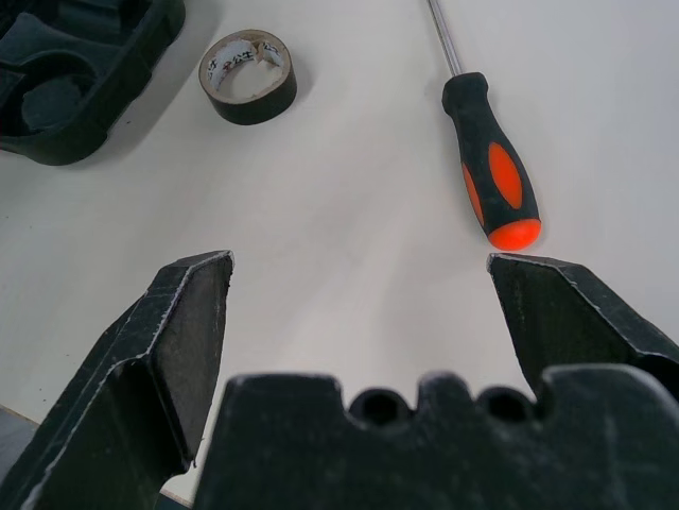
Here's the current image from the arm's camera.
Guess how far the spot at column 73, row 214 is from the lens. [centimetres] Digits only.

21.9

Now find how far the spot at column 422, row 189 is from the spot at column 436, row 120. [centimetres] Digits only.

4.0

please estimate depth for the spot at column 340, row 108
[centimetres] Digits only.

22.3

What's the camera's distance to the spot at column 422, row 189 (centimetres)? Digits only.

20.3

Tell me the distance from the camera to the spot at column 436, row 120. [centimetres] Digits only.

21.4

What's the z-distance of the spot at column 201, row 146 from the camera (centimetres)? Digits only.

22.6

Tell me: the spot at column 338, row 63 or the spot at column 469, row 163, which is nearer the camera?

spot at column 469, row 163

